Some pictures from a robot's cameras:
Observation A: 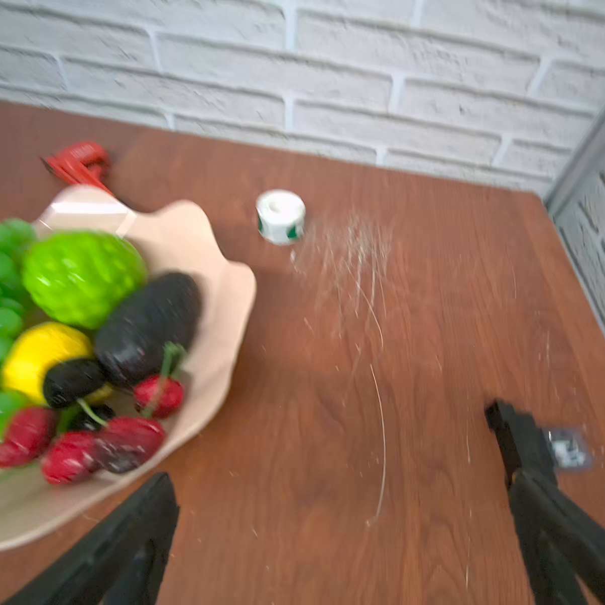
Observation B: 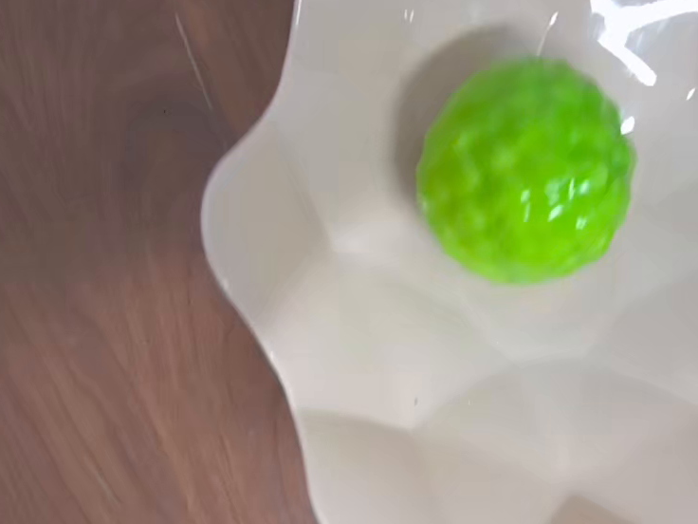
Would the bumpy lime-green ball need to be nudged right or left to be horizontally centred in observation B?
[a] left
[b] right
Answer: a
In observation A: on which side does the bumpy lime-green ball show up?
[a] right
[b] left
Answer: b
